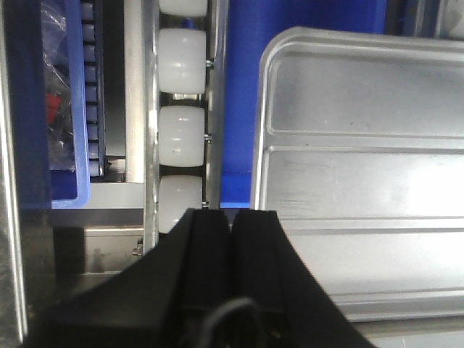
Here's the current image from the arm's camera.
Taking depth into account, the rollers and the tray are 9 cm apart.
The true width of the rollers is 2 cm.
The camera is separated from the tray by 18 cm.
